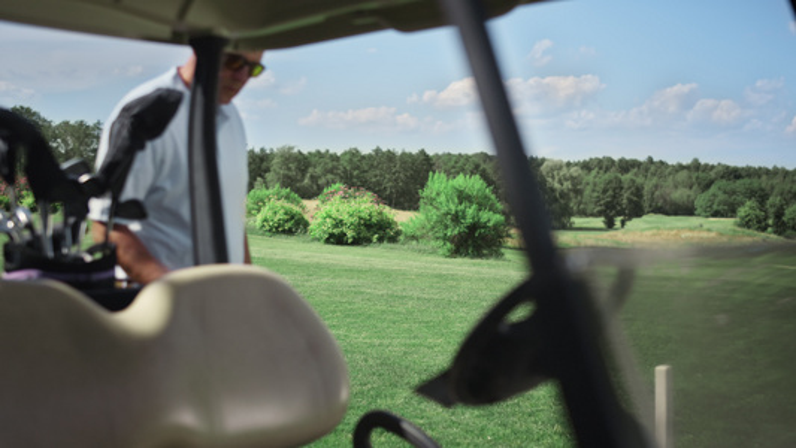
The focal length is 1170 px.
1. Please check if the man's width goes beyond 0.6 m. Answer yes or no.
no
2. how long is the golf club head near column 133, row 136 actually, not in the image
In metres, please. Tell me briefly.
It measures roughly 0.38 m.
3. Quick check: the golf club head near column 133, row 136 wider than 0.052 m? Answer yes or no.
yes
